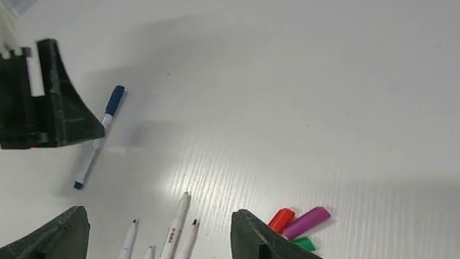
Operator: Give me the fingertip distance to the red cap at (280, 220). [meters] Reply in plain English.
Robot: The Euclidean distance from the gripper fingertips to the red cap at (280, 220) is 0.217 m.
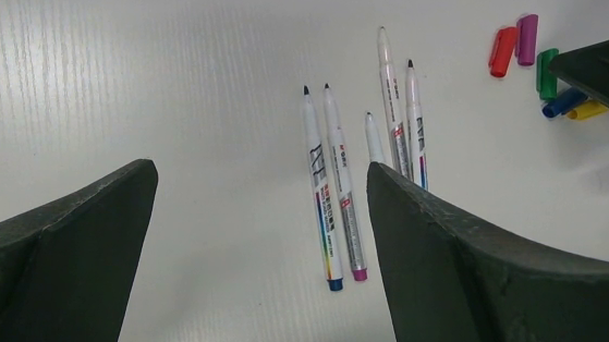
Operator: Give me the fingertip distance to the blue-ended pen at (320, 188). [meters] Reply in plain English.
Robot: The Euclidean distance from the gripper fingertips to the blue-ended pen at (320, 188) is 0.138 m.
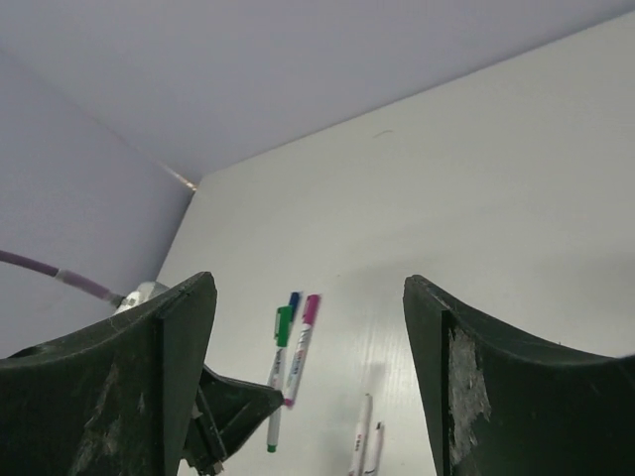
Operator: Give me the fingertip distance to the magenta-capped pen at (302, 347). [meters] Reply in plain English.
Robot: The Euclidean distance from the gripper fingertips to the magenta-capped pen at (302, 347) is 0.358 m.
